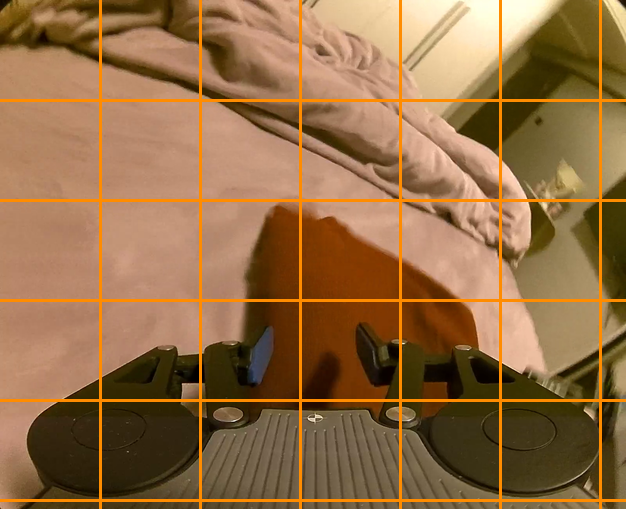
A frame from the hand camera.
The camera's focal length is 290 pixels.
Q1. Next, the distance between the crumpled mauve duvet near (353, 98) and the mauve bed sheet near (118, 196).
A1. ~40.3 cm

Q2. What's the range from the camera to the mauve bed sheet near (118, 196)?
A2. ~21.6 cm

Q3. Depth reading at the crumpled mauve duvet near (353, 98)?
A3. ~45.0 cm

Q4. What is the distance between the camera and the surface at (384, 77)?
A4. ~74.1 cm

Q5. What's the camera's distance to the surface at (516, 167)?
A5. ~231.0 cm

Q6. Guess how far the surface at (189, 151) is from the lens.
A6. ~29.9 cm

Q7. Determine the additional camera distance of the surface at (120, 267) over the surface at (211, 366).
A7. ~10.3 cm

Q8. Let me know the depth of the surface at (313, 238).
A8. ~25.4 cm

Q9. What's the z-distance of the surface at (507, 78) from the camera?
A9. ~268.1 cm

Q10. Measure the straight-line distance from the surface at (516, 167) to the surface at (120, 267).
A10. ~317.3 cm

